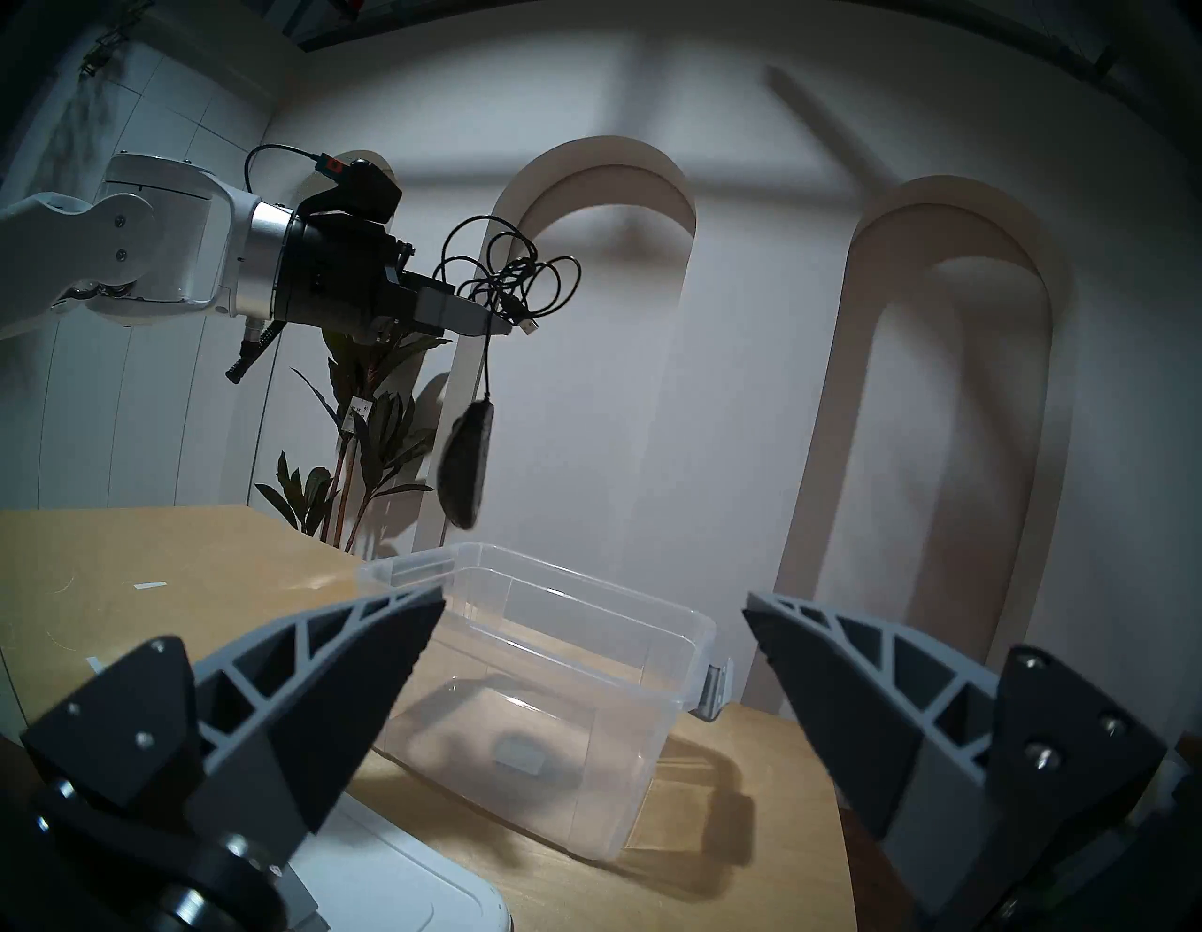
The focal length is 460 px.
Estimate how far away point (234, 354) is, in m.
2.18
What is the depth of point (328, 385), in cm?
214.2
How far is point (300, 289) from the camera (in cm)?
26.1
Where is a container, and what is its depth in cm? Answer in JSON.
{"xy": [552, 681], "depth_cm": 29.1}
